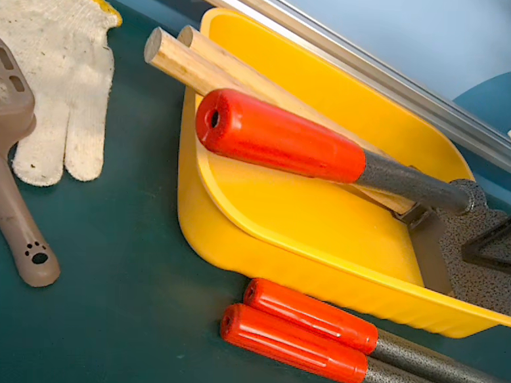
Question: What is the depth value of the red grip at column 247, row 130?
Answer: 26.2 centimeters from the camera.

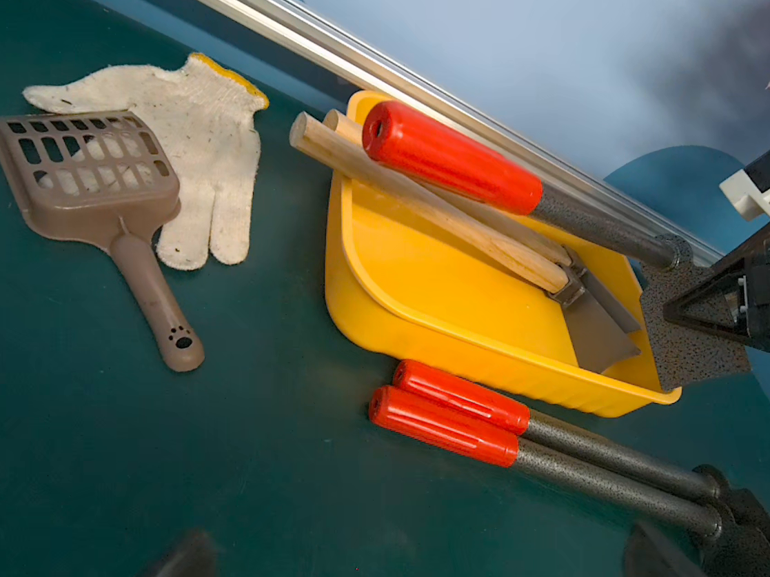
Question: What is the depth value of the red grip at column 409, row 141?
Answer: 26.3 centimeters from the camera.

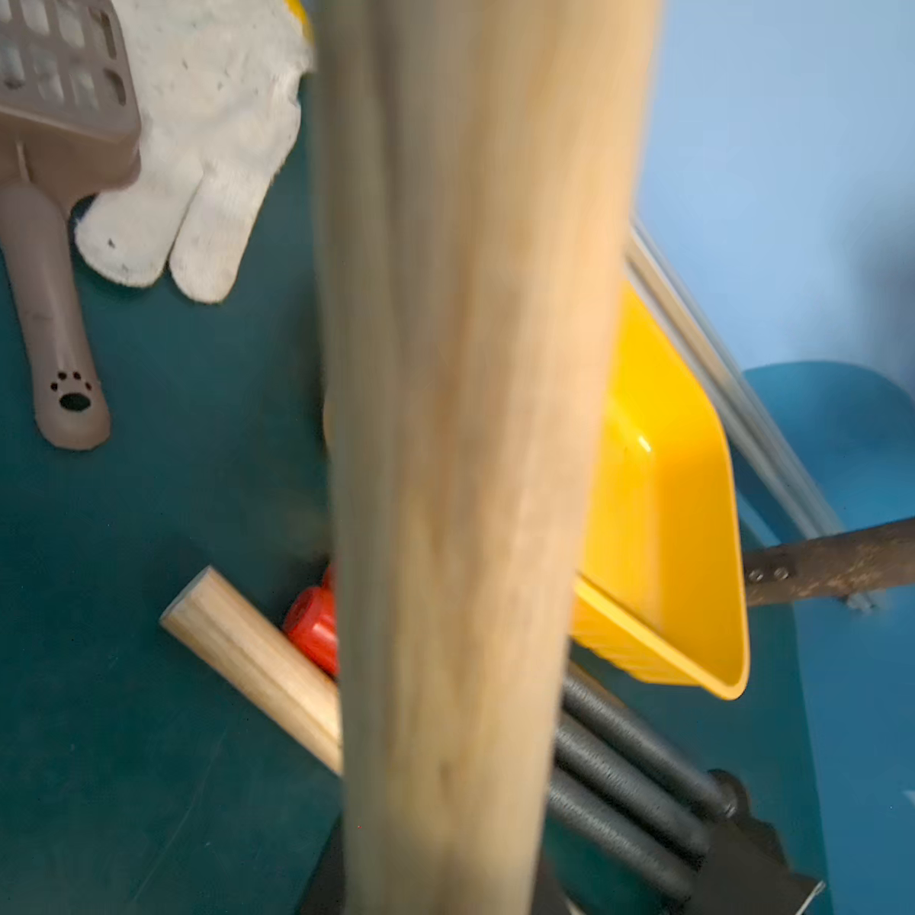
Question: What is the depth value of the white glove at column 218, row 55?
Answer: 24.5 centimeters from the camera.

